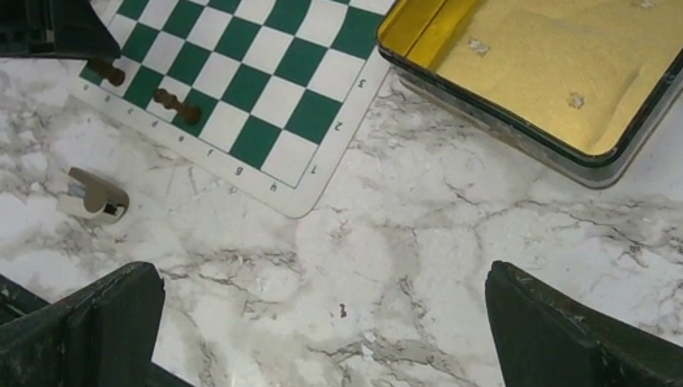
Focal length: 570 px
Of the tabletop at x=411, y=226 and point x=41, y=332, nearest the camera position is point x=41, y=332.
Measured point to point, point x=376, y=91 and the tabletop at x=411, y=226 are 10.7 centimetres apart.
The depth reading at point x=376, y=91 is 42.1 centimetres.
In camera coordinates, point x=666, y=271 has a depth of 31.1 centimetres.
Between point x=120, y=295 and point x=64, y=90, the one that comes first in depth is point x=120, y=295.
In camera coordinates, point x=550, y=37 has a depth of 37.3 centimetres.
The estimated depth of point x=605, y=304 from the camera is 31.9 centimetres.
